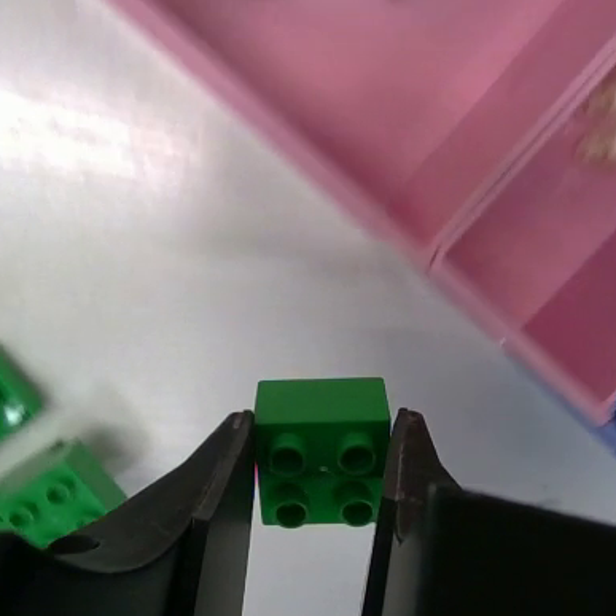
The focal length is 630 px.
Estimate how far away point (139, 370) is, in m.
0.241
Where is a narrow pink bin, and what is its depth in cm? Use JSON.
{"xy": [427, 101], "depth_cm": 22.0}
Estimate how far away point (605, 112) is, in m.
0.210
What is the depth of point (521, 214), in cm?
23.5
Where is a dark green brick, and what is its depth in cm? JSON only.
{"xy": [320, 428], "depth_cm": 13.7}
